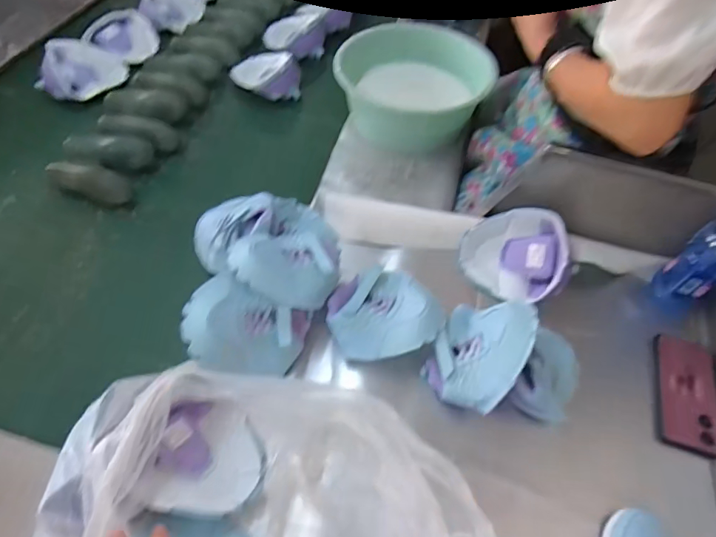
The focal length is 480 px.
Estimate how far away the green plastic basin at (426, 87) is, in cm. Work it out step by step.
Opposite edges: (333, 74), (499, 74)
Real span ≈ 33.5 cm
Apparent span = 499 - 333 = 166 px
Depth = focal length × real span / apparent span = 480 × 33.5 / 166 = 96.9 cm
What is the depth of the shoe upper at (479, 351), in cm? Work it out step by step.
Opposite edges: (508, 301), (458, 407)
Real span ≈ 15.2 cm
Apparent span = √((508 - 458)² + (407 - 301)²) = 117 px
Depth = focal length × real span / apparent span = 480 × 15.2 / 117 = 62.4 cm
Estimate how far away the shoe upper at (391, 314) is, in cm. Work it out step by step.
Opposite edges: (325, 318), (443, 318)
Real span ≈ 16.9 cm
Apparent span = 443 - 325 = 118 px
Depth = focal length × real span / apparent span = 480 × 16.9 / 118 = 68.7 cm
